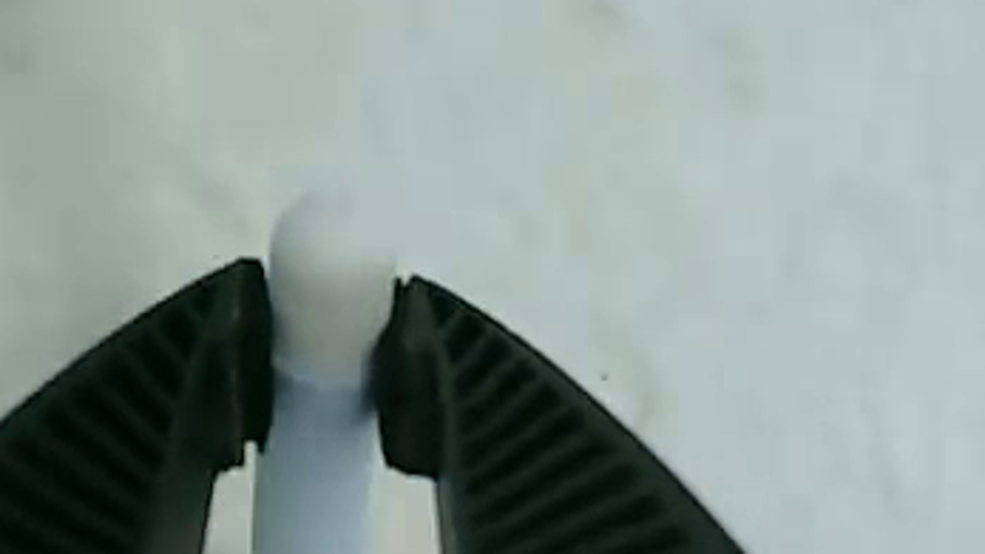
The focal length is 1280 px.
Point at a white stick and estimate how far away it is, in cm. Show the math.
Location: (333, 271)
Edge pixels: (257, 519), (364, 526)
Apparent span = √((364 − 257)² + (526 − 519)²) = 107 px
Real span ≈ 1.2 cm
Distance = focal length × real span / apparent span = 1280 × 1.2 / 107 = 14.4 cm
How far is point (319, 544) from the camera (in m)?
0.146
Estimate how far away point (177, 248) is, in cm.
22.3
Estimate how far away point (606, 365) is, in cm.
22.2
